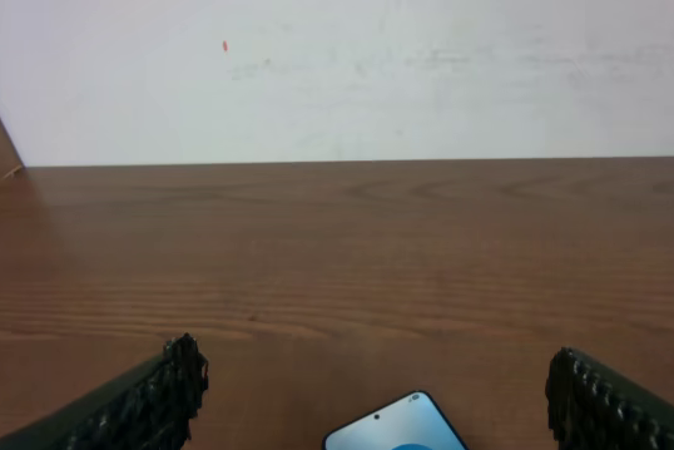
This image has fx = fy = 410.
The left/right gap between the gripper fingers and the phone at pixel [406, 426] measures 2 cm to the right.
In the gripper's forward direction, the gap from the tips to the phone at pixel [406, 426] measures 10 cm.
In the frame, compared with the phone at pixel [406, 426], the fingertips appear higher.
